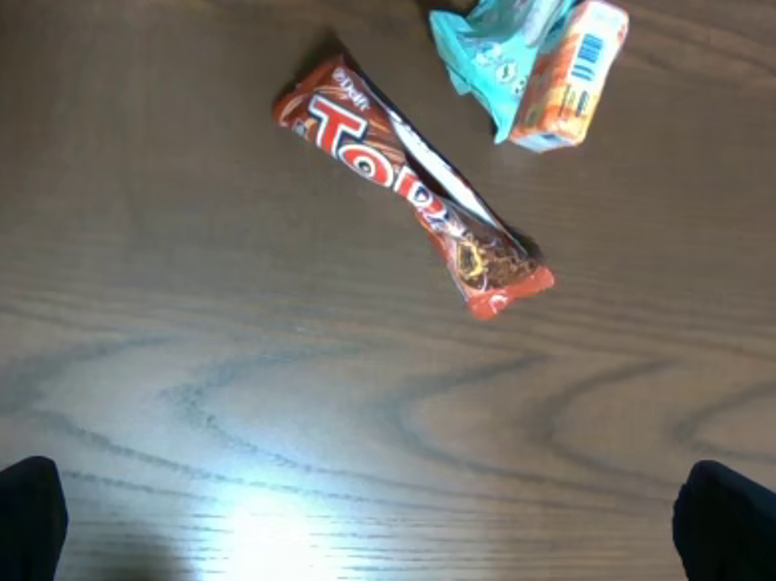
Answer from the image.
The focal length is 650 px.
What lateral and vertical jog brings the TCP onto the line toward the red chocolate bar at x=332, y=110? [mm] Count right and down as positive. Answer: (-17, -1)
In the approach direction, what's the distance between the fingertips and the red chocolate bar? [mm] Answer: 256
